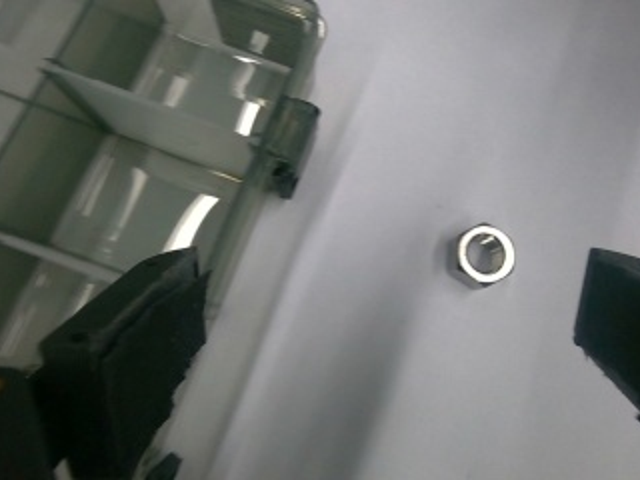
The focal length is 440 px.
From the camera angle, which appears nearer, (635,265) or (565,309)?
(635,265)

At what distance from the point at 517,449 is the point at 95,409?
0.467 ft

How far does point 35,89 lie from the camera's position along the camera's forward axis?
0.419 ft

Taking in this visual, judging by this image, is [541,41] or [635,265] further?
[541,41]

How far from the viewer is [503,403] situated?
0.151 meters

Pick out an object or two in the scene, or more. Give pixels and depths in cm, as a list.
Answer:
- nut [485, 255]: 15.9 cm
- box [79, 171]: 15.9 cm

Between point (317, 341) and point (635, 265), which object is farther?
point (317, 341)

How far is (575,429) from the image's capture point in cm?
15.0

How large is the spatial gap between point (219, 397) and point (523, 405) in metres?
0.108

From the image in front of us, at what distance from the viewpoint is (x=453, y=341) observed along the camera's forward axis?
0.155 m

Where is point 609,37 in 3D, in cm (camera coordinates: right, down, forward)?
(12.8, -9.0, 18.2)

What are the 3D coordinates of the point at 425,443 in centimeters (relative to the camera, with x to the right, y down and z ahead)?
(3.7, 7.1, 14.8)

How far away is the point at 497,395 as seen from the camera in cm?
15.2

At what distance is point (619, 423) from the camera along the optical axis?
151 millimetres

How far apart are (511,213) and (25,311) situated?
17.8 cm

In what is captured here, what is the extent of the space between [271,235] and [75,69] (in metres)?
0.080

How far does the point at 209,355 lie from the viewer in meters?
0.153

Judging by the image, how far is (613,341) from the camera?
0.261ft
